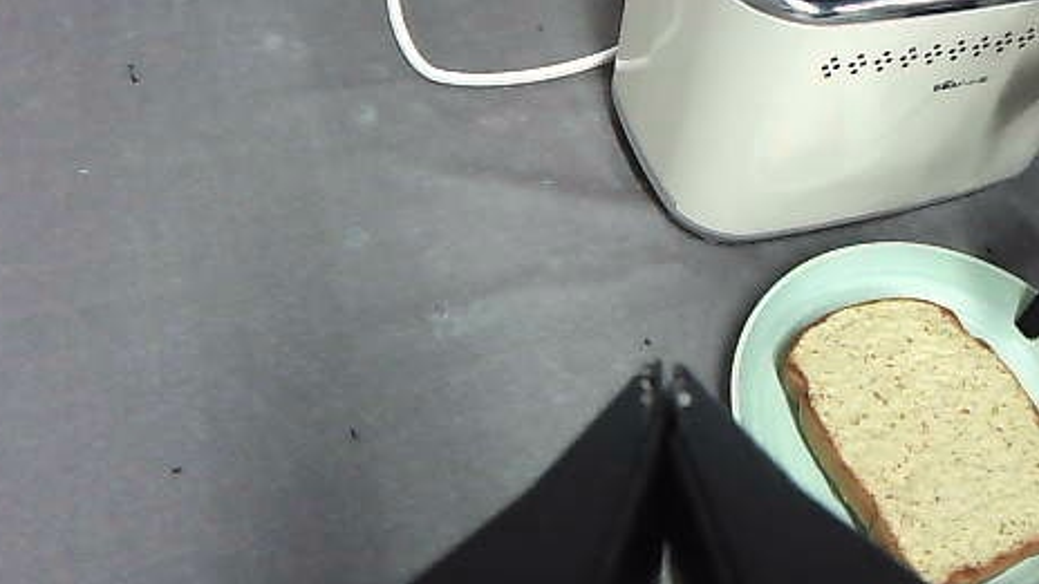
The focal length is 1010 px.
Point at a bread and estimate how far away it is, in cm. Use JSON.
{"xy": [928, 437], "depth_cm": 47.0}
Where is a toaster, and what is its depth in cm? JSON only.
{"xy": [834, 59], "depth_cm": 44.4}
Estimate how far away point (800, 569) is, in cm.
8.1
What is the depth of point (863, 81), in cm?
45.9
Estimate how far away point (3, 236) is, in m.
0.49
